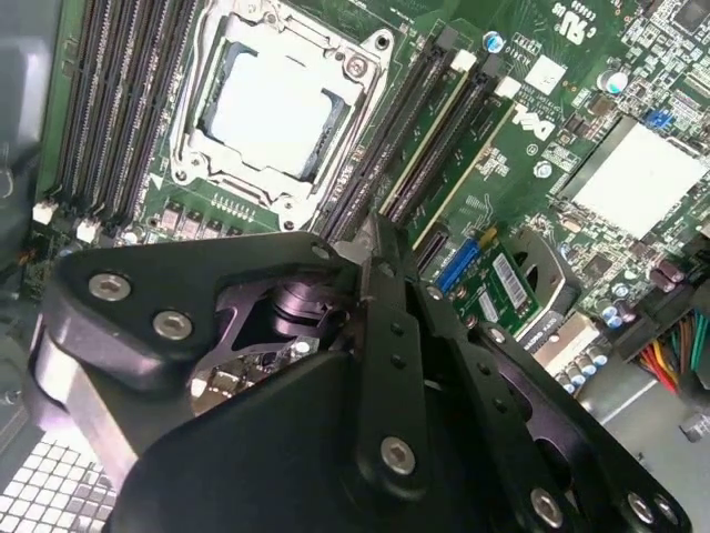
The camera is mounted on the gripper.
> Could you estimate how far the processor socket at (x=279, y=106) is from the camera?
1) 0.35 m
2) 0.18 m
2
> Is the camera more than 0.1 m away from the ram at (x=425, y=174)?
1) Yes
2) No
1
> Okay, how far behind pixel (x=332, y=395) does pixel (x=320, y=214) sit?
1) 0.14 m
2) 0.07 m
1
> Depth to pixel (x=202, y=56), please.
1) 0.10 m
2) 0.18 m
2
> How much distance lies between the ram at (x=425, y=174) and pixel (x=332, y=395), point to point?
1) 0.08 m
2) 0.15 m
2
